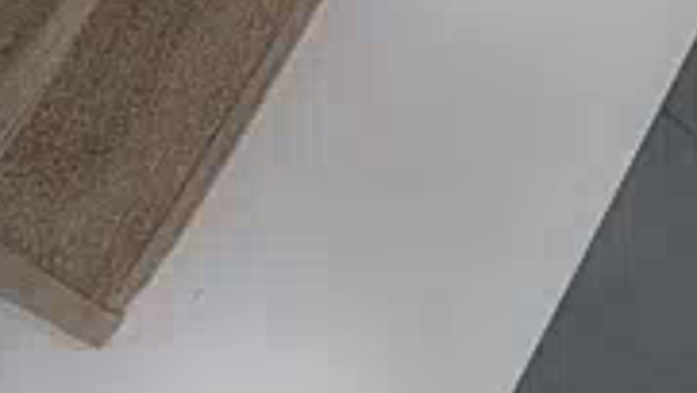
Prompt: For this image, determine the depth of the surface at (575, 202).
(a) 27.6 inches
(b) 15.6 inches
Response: (b) 15.6 inches

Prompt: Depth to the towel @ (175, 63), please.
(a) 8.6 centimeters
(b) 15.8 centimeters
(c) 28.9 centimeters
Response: (c) 28.9 centimeters

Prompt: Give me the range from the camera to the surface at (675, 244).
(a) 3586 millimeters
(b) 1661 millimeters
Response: (b) 1661 millimeters

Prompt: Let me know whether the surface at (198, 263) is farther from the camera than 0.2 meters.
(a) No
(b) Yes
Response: (b) Yes

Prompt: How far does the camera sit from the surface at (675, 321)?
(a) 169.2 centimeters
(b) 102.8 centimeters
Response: (a) 169.2 centimeters

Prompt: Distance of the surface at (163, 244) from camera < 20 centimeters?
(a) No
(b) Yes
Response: (a) No

